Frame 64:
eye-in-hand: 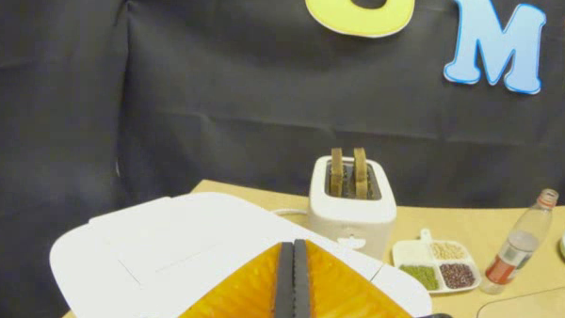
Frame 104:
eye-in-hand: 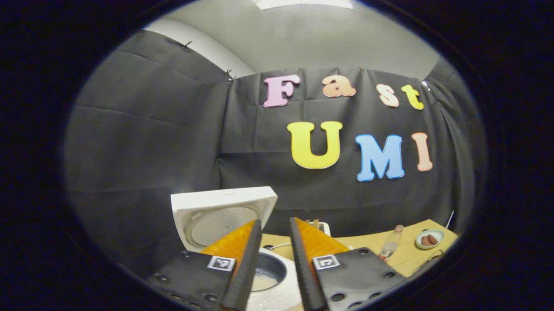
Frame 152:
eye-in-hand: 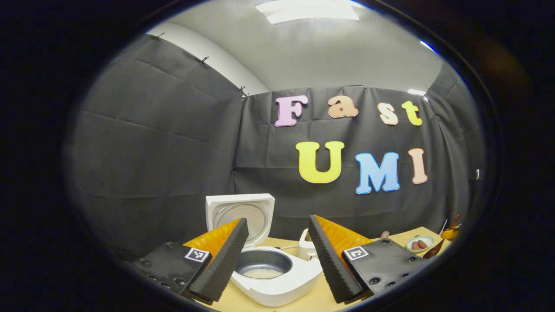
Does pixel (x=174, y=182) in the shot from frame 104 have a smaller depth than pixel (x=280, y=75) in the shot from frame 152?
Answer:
Yes
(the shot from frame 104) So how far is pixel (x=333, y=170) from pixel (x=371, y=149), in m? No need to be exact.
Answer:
0.29
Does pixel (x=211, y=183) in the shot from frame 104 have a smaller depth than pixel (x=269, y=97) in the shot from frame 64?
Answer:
No
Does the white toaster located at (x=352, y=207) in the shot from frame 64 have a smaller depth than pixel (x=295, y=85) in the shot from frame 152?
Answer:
Yes
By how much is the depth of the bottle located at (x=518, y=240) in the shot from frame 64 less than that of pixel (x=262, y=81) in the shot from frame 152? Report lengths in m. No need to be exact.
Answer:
2.28
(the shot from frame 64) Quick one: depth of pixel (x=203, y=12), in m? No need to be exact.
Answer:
0.69
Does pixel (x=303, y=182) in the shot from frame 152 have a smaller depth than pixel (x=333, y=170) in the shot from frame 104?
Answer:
No
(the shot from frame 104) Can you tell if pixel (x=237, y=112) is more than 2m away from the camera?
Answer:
No
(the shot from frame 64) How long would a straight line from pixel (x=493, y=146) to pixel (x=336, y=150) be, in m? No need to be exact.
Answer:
0.52
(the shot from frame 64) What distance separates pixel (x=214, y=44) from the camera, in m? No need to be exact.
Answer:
0.71
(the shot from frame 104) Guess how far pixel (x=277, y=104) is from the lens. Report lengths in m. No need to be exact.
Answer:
0.97
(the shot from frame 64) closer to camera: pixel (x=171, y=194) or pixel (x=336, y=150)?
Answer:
pixel (x=336, y=150)
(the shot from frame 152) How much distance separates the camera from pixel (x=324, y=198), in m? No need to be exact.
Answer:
0.86
